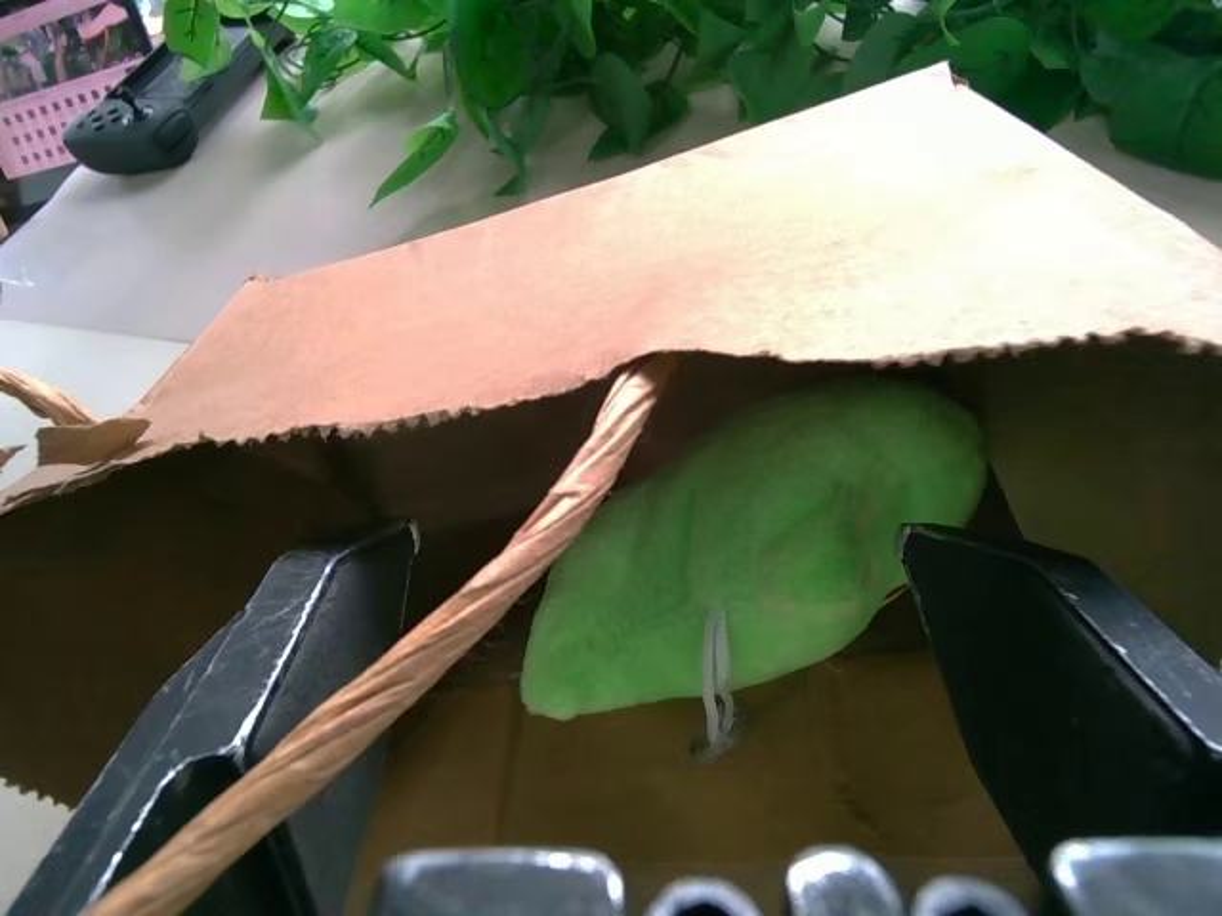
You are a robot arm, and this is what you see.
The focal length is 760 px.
Input: The green plush toy — how long is it, in centimeters? Just the number.
Output: 8.8
Input: To pick up the green plush toy, how wide is it across, in centimeters? Just the number.
Output: 4.5
Input: i need the depth for the green plush toy
Measure in centimeters. Just the number.
Output: 13.2
